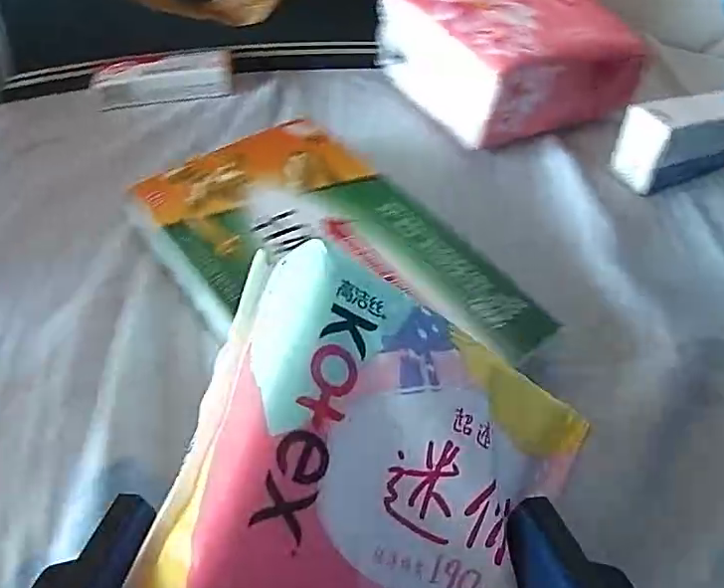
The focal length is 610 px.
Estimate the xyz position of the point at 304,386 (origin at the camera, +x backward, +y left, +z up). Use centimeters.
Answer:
(-9.3, 0.9, -1.4)

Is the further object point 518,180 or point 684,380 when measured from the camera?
point 518,180

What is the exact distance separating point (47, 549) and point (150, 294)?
4.11 inches

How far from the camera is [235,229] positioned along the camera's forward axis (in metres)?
0.220

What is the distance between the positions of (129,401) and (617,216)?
0.224m

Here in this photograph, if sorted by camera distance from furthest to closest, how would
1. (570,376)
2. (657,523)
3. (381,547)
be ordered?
(570,376) → (657,523) → (381,547)

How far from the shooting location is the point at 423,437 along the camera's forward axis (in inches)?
3.97

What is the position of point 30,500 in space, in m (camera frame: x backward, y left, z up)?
(-0.163, 0.104, -0.064)

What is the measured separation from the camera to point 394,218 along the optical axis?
0.232 meters

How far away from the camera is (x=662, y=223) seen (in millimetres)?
266

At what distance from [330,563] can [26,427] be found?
14.1cm

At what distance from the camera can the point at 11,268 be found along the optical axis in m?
0.232

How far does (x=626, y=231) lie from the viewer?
0.261 m

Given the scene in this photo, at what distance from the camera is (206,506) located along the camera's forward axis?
8.7cm

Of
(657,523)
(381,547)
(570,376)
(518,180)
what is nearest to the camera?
(381,547)

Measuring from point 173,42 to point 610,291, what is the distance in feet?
0.818

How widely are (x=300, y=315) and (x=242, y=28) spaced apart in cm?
25.2

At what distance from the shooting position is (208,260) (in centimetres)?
21.0

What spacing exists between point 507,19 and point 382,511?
0.823 ft

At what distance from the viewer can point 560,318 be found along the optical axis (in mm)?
222

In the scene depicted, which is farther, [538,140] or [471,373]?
[538,140]

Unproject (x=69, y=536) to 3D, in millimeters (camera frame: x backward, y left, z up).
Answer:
(-156, 87, -71)

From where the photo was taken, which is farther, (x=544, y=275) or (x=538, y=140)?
(x=538, y=140)
